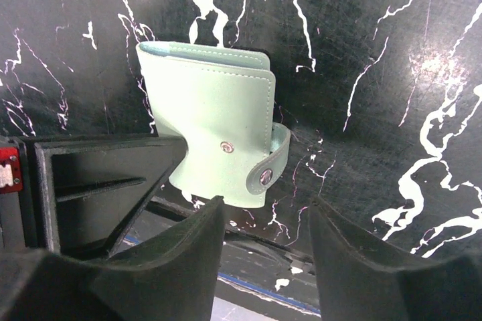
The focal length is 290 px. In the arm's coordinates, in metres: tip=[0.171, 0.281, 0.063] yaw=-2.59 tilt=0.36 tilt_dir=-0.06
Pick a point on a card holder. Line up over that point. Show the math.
Card holder: pixel (209, 83)
Spot straight below the gripper: (278, 171)
Offset right in the image ≈ -0.041 m
Offset up in the image ≈ 0.045 m
Image right, in the arm's axes = (cos(yaw), sin(yaw)) = (cos(-2.59), sin(-2.59)) = (-0.852, -0.524)
Image up, in the arm's axes = (-sin(yaw), cos(yaw)) = (0.524, -0.852)
Move = offset right × image right + offset up × image up = -0.041 × (-0.852, -0.524) + 0.045 × (0.524, -0.852) = (0.059, -0.017) m
Goal = tip + move = (0.171, 0.281) + (0.059, -0.017) = (0.230, 0.264) m
Length of the move = √(0.059² + (-0.017)²) = 0.061 m
Lined up already (within 0.02 m)? 0.061 ≥ 0.02, so no
